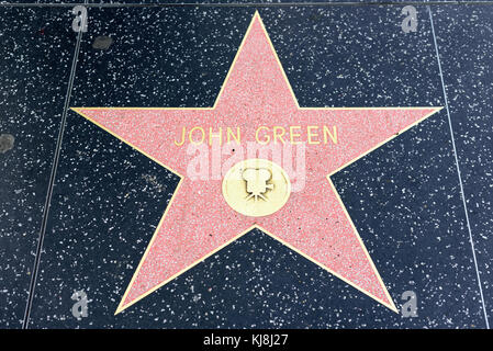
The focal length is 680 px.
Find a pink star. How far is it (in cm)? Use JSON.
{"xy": [250, 112], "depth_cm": 164.4}
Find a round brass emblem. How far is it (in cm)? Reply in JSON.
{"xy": [256, 188], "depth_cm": 155.8}
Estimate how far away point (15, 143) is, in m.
1.62
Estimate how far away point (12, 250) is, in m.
1.52
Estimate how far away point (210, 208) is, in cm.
155.3
